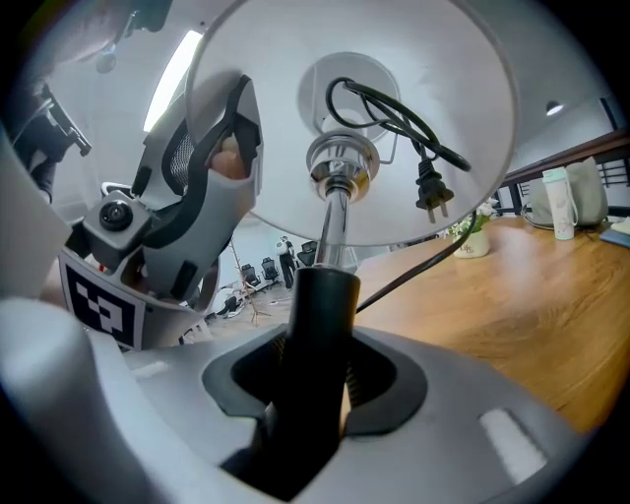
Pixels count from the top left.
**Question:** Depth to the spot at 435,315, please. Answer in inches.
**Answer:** 8.8

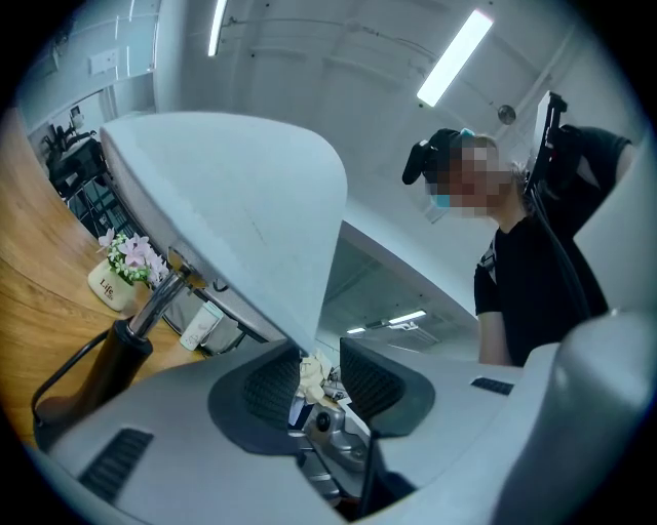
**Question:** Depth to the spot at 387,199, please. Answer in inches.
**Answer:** 79.2

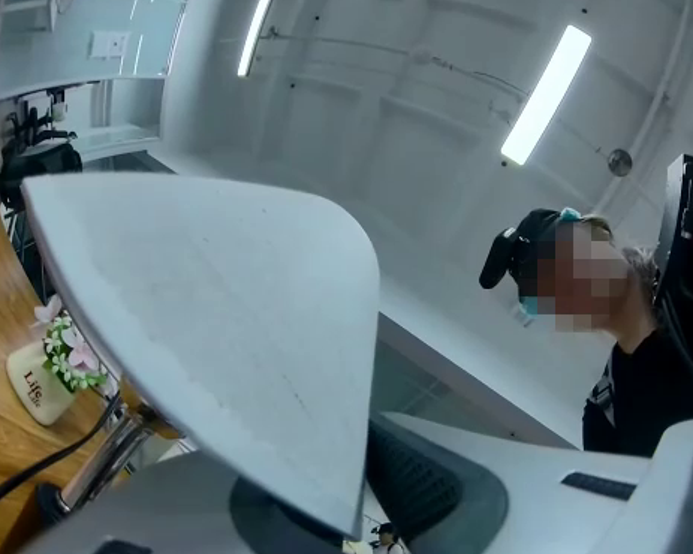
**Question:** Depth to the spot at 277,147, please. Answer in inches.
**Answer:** 125.6

